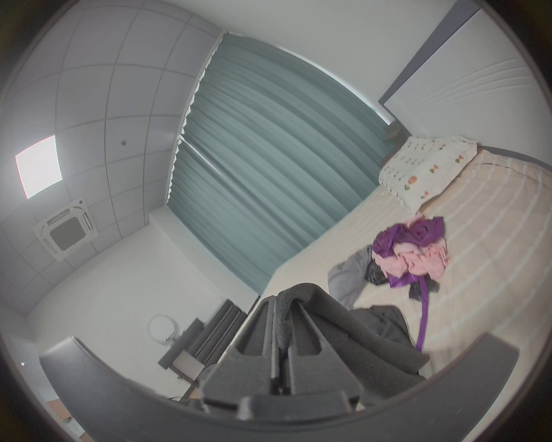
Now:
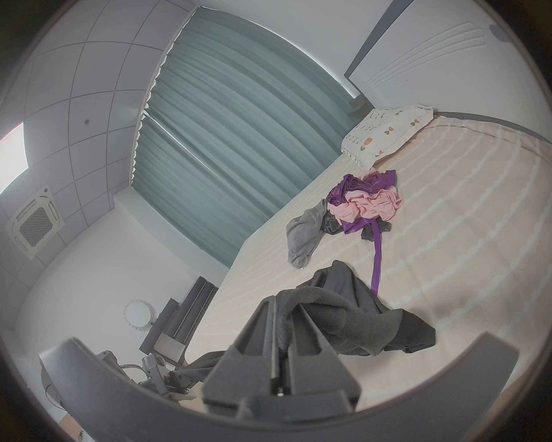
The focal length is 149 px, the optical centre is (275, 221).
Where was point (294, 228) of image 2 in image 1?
[336, 276]
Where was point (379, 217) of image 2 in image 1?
[427, 274]
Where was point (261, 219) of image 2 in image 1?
[293, 247]
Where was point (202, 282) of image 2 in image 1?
[229, 305]
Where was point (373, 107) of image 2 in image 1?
[410, 134]
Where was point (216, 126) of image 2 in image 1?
[250, 155]
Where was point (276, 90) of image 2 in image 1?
[309, 119]
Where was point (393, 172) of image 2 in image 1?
[441, 220]
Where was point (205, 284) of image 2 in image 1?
[232, 307]
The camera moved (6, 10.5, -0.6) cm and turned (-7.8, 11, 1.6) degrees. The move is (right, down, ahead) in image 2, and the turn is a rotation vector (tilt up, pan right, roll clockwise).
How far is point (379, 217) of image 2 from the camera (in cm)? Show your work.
Same point in image 1: (427, 274)
Lens distortion: too large to triangulate
Estimated depth ≈ 39.9 cm
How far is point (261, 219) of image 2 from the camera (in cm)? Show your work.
Same point in image 1: (293, 247)
Lens distortion: small
With the camera's turn undone = (293, 247) rotated by (7.8, -11, -1.6) degrees = (265, 226)
Disparity in y = 226 - 219 = 7 px, too small to triangulate
Estimated depth ≈ 212.5 cm
